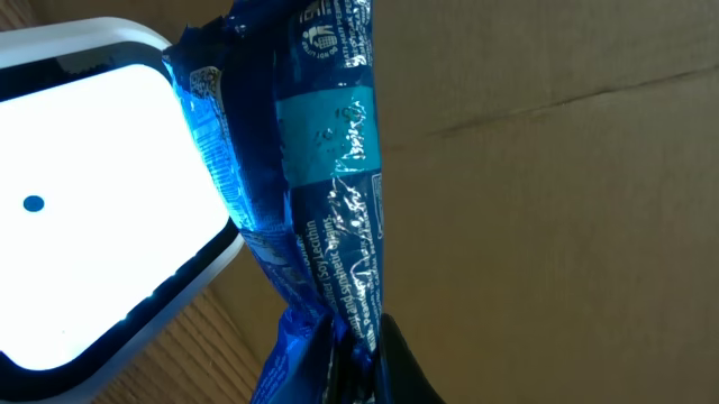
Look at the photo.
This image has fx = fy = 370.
point (573, 223) → point (115, 339) length (inches):
9
point (25, 384)–point (560, 304) distance (inches):
10
nearer the camera, point (39, 336) or point (573, 223):
point (39, 336)
camera depth of point (560, 304) (inches):
9
sensor-to-point (628, 347) distance (inches):
10
farther object (point (202, 173) | point (25, 384)):
point (202, 173)
lens-to-point (115, 339) distance (inches):
4
Distance (point (202, 173), point (628, 347)) (inches):
12
